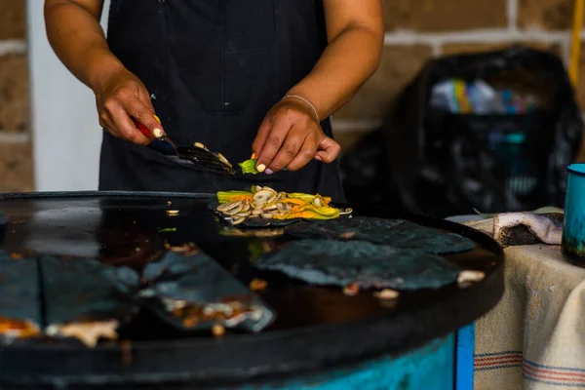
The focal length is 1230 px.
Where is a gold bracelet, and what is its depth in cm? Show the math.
Position in the image: (305, 101)
Opposite edges: (287, 95), (320, 120)
Apparent span = √((320 - 287)² + (120 - 95)²) = 41 px
Actual span ≈ 5.8 cm
Distance = focal length × actual span / apparent span = 1230 × 5.8 / 41 = 174.0 cm
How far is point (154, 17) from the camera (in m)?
1.904
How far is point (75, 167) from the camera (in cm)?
255.0
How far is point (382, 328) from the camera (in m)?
1.183
